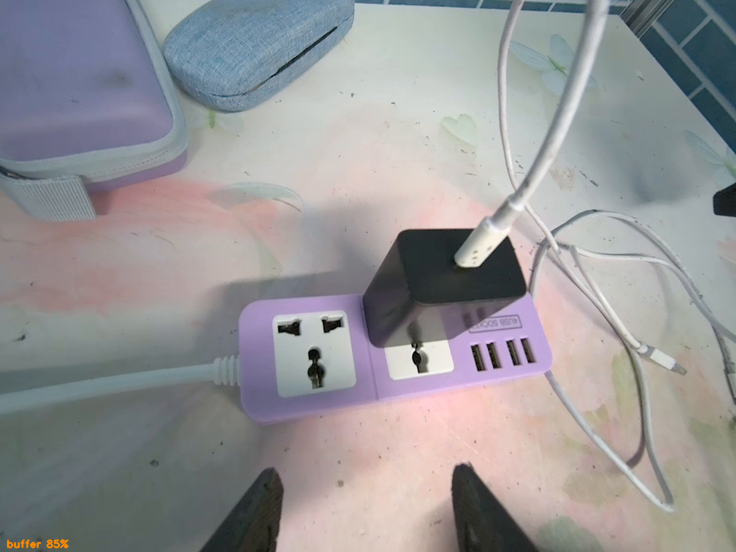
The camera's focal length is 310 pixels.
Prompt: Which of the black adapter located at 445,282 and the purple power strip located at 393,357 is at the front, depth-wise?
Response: black adapter

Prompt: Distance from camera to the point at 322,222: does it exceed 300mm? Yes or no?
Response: No.

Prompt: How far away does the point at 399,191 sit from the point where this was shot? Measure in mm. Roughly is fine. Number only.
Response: 220

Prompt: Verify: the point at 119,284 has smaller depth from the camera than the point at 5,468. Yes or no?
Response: No.

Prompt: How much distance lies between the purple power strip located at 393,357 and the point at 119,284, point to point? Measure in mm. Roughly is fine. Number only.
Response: 136

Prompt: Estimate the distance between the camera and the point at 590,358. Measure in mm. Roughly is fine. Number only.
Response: 208

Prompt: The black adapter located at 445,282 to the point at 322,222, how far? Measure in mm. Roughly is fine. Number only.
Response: 108

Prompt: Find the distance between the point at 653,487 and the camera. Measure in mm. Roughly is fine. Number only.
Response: 183

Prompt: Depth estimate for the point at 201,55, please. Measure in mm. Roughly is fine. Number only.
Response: 186

